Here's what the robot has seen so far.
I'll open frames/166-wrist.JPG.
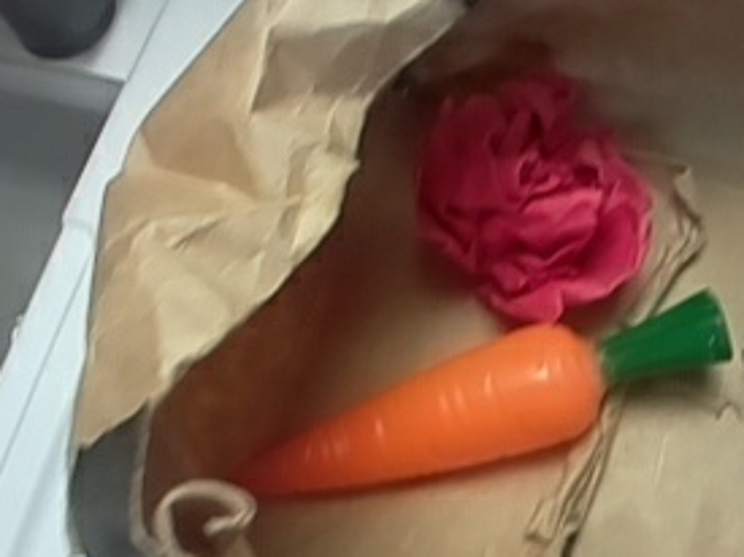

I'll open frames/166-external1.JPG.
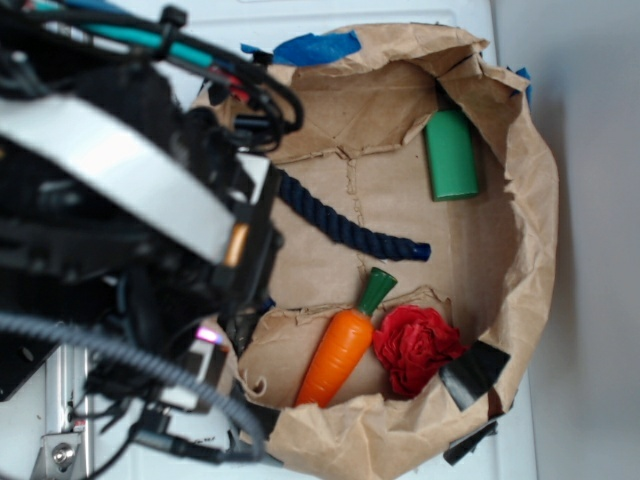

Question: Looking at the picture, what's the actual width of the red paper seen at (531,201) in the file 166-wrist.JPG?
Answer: 0.053m

